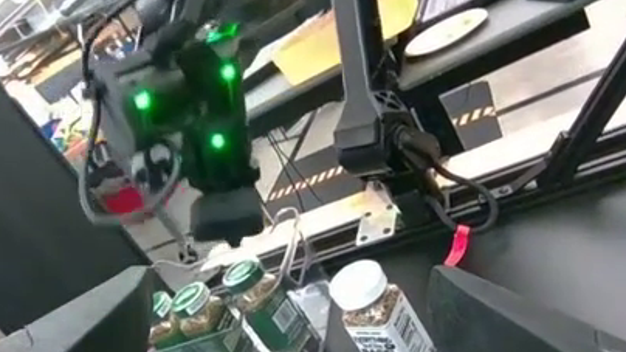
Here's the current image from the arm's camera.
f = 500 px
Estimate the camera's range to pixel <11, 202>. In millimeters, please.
Approx. 1505 millimeters.
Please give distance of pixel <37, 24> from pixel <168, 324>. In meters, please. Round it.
Approx. 4.39 meters.
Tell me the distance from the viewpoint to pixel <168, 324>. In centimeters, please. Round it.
Approx. 54 centimeters.
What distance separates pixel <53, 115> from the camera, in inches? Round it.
Approx. 109 inches.
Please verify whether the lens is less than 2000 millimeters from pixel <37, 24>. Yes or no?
No.
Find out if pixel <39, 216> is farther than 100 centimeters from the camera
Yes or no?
Yes.
